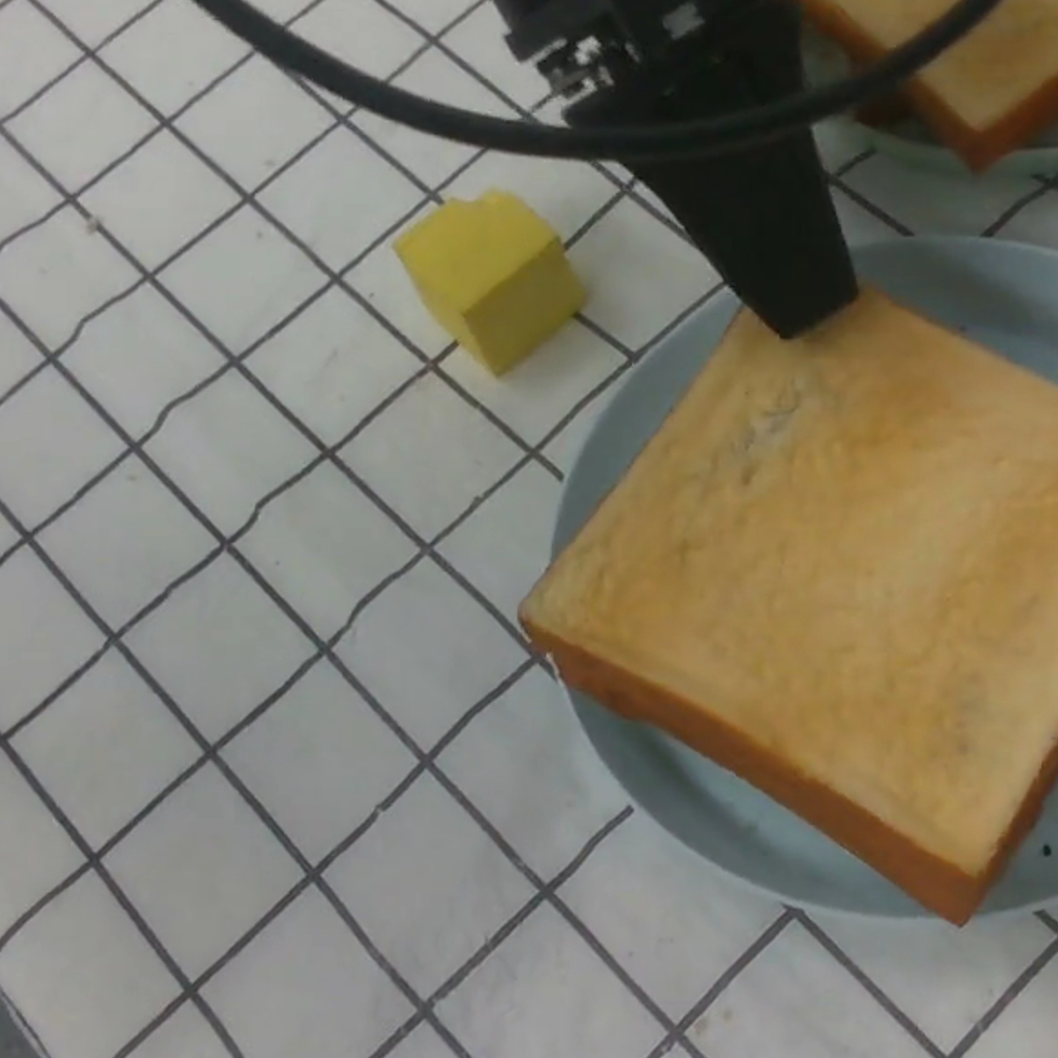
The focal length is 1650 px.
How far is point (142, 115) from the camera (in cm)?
55.6
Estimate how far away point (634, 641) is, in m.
0.40
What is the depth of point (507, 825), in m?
0.42
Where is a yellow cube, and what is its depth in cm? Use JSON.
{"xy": [487, 261], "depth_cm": 45.8}
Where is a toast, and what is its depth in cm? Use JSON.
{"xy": [867, 579], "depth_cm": 39.4}
